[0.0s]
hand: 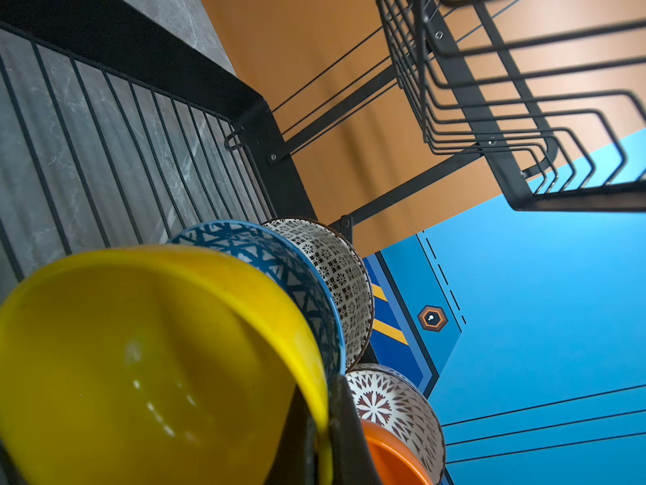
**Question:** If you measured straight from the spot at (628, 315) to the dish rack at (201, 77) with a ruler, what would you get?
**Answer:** 602 millimetres

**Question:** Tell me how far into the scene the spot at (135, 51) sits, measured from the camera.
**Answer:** 206 millimetres

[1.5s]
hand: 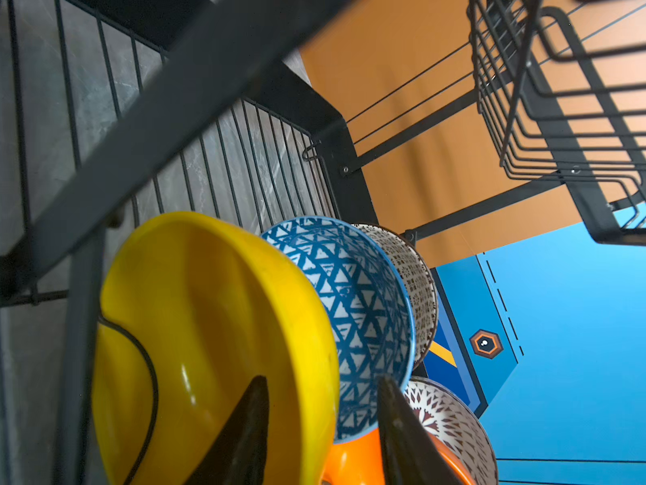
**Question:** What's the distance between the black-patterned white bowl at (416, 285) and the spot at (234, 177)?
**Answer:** 173 millimetres

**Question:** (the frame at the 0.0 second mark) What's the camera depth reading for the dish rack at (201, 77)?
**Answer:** 249 millimetres

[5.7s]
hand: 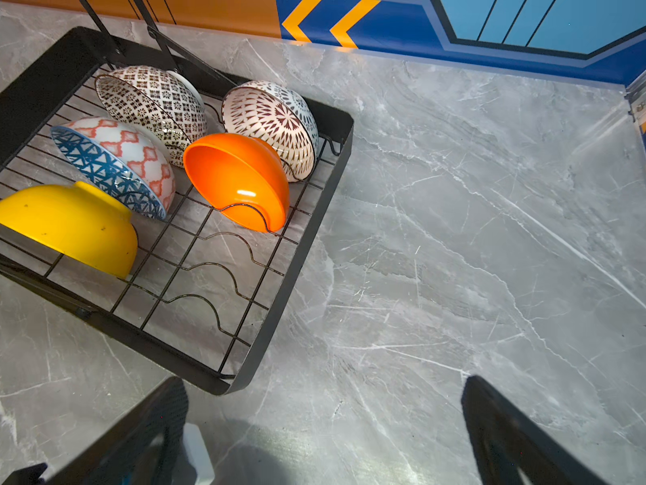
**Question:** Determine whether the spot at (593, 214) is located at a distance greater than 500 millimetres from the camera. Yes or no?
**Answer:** no

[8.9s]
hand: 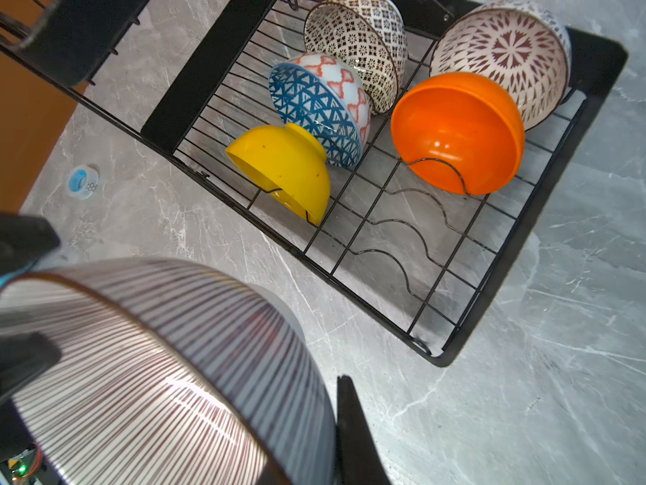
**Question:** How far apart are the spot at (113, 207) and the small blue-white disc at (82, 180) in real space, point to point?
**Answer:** 86 millimetres

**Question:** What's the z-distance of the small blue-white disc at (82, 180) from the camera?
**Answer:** 445 millimetres

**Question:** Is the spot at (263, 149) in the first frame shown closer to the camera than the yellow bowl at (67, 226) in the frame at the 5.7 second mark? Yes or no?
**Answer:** no

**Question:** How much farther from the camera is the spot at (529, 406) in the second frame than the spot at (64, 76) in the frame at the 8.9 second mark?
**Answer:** 316 millimetres

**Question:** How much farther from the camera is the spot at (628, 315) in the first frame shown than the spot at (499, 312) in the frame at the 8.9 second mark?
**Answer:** 113 millimetres

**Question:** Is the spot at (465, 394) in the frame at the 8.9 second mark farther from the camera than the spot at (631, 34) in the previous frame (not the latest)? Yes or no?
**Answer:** no

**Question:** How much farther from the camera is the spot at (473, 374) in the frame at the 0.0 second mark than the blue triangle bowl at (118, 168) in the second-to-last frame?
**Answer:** 206 millimetres

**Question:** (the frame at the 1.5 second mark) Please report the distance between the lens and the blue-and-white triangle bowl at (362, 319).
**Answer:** 155 millimetres

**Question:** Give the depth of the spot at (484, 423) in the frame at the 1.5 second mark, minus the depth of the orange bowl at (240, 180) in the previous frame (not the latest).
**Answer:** 166 millimetres

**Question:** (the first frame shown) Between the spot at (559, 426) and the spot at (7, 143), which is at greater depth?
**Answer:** the spot at (559, 426)

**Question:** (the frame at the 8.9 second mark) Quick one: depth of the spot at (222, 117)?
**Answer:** 401 millimetres

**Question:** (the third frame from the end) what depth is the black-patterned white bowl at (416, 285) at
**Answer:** 189 millimetres

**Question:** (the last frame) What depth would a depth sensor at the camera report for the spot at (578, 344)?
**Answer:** 236 millimetres

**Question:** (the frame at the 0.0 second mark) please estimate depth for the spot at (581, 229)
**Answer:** 364 millimetres

